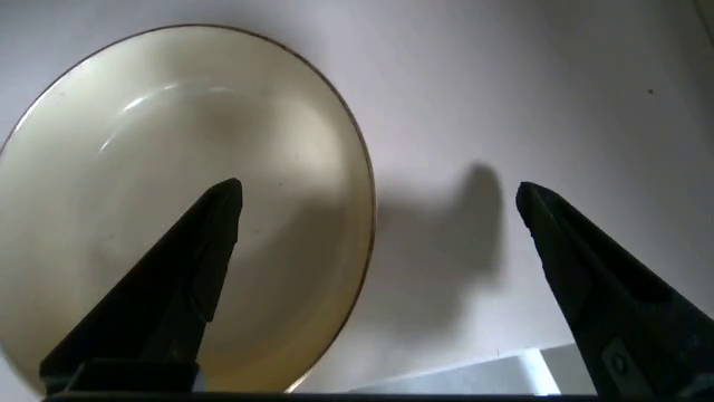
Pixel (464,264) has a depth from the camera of 5.4 inches.
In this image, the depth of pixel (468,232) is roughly 5.4 inches.
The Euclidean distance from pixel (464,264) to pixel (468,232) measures 0.5 inches.
